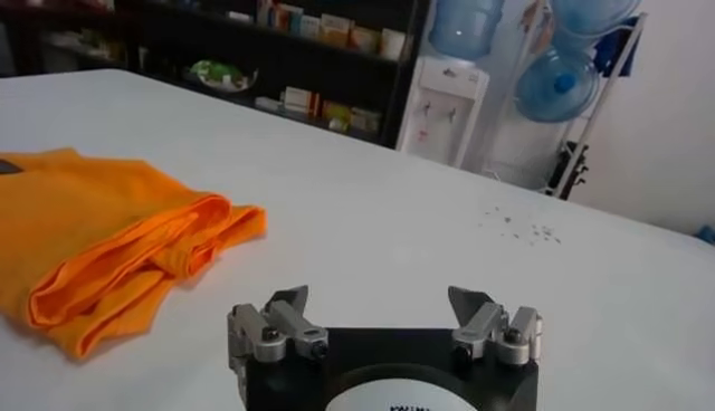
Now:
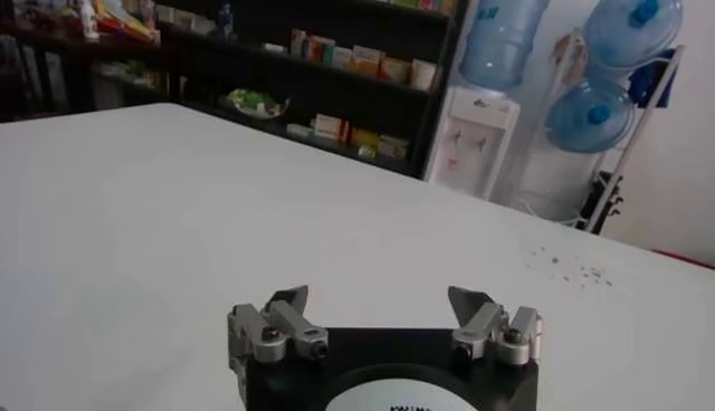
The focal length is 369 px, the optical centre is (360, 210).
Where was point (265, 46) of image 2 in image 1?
[229, 14]
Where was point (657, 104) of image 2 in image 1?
[620, 73]
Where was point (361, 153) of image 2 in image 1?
[332, 126]
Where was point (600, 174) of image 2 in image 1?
[567, 144]
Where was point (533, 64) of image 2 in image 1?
[502, 33]
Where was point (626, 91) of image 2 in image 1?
[591, 59]
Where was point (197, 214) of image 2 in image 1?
hidden
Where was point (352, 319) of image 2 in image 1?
[298, 278]
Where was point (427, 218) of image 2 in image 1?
[385, 182]
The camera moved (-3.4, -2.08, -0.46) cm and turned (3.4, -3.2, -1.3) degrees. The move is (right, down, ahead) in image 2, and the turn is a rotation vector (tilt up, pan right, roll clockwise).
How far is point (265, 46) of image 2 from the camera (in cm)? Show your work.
Match in image 1: (229, 14)
Lens distortion: small
With the camera's turn undone = (229, 14) rotated by (-3.4, 3.2, 1.3) degrees = (259, 42)
Disparity in x = 259 - 265 = -6 px, too small to triangulate
Depth by eye: about 196.4 cm
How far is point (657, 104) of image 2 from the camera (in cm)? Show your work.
Match in image 1: (620, 73)
Lens distortion: small
With the camera's turn undone = (620, 73) rotated by (-3.4, 3.2, 1.3) degrees = (649, 98)
Disparity in x = 649 - 657 = -8 px, too small to triangulate
Depth by eye: about 136.8 cm
